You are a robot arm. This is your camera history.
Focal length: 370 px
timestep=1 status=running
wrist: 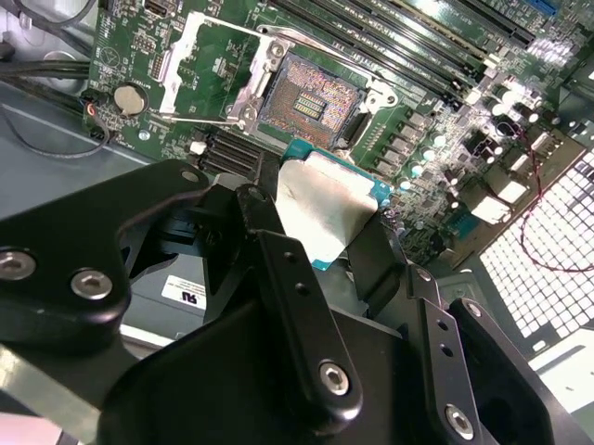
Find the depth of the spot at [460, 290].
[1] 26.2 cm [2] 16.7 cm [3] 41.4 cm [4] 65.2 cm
1

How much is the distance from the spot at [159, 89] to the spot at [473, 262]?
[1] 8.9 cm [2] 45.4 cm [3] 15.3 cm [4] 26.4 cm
4

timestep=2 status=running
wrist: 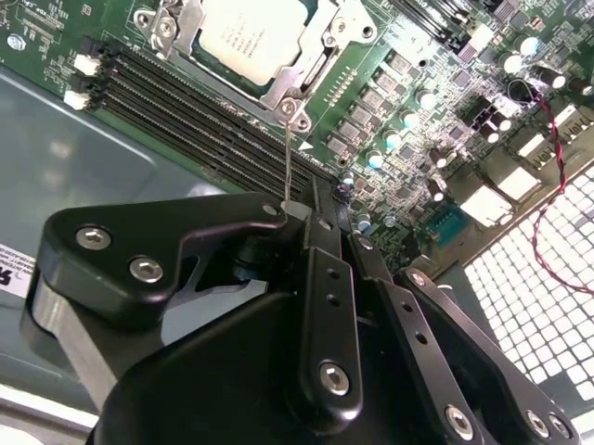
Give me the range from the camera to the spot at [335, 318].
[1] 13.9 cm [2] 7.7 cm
2

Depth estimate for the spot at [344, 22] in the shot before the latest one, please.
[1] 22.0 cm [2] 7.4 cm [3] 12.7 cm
1

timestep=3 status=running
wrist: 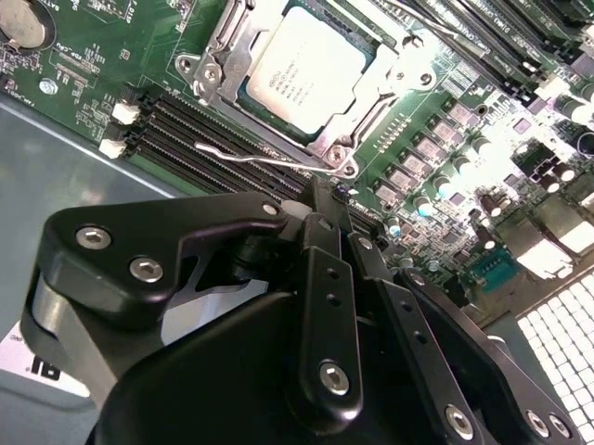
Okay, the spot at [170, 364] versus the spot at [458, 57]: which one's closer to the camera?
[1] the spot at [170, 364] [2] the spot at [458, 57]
1

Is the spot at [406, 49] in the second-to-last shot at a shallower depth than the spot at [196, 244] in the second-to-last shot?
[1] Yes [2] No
2

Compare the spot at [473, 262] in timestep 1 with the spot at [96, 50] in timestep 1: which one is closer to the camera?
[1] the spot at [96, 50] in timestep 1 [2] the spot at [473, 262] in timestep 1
1

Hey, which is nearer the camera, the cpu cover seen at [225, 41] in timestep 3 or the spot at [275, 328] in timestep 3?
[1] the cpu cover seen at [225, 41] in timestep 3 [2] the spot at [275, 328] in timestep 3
2

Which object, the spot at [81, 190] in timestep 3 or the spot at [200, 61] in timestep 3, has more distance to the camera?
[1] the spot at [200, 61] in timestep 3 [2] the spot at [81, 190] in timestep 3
2

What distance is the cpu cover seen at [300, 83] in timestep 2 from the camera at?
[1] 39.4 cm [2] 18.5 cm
2

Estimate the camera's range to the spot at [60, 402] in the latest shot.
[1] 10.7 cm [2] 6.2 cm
1

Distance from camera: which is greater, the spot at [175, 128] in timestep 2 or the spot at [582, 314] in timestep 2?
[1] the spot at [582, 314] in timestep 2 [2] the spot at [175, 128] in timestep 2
2

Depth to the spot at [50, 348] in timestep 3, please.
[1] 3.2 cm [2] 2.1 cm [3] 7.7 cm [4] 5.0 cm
3

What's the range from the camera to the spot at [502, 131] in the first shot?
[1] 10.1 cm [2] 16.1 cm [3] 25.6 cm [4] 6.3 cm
3

